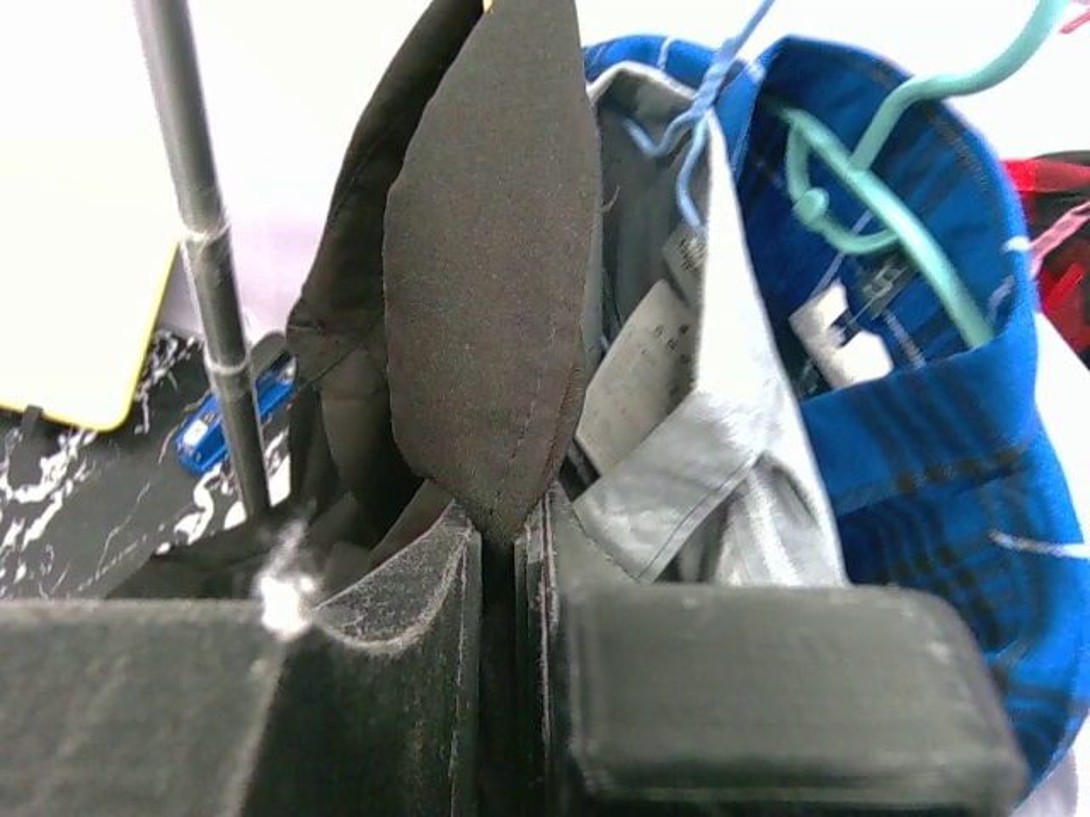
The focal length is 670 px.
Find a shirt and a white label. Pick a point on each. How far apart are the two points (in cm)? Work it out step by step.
Shirt: pixel (932, 451), depth ≈ 20.8 cm
White label: pixel (641, 382), depth ≈ 28.2 cm
Difference across the image ≈ 8.5 cm
Depth difference = 28.2 - 20.8 = 7.4 cm
Total distance = √(difference across the image² + depth difference²) = √(8.5² + 7.4²) = 11.3 cm
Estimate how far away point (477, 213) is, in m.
0.106
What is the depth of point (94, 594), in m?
0.541
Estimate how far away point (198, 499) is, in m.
0.605
